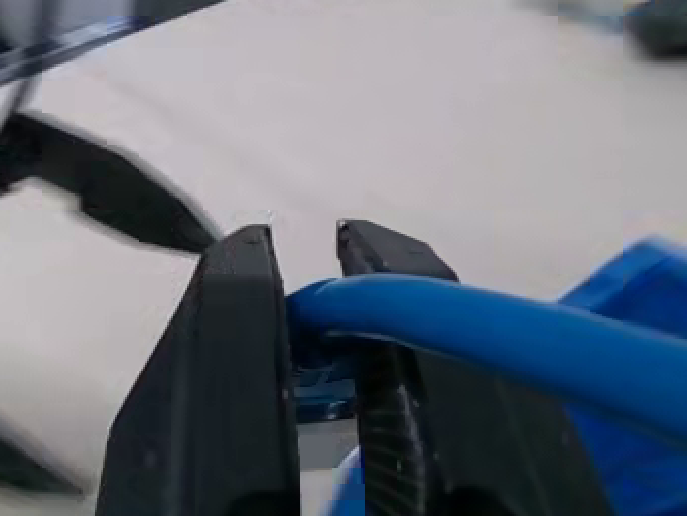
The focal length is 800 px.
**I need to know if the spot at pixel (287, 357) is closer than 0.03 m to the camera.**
nope

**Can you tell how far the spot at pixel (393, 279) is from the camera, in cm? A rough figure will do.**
Somewhere near 7 cm.

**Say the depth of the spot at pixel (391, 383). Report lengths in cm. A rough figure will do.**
Roughly 7 cm.

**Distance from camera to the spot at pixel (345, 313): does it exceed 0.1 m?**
nope

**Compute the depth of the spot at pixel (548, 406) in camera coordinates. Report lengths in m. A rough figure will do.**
Roughly 0.07 m from the viewpoint.

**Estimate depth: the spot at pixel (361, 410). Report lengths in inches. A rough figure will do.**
That's 3 in.

